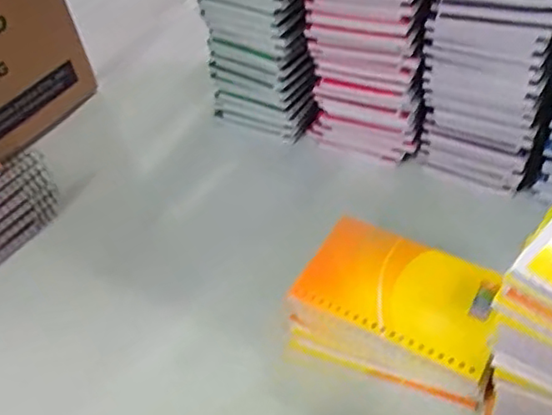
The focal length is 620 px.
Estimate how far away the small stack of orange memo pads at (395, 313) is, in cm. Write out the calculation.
Opposite edges: (289, 288), (490, 357)
Physical size ≈ 14.4 cm
Apparent size = √((490 − 289)² + (357 − 288)²) = 213 px
Distance from the camera = focal length × physical size / apparent size = 620 × 14.4 / 213 = 41.9 cm
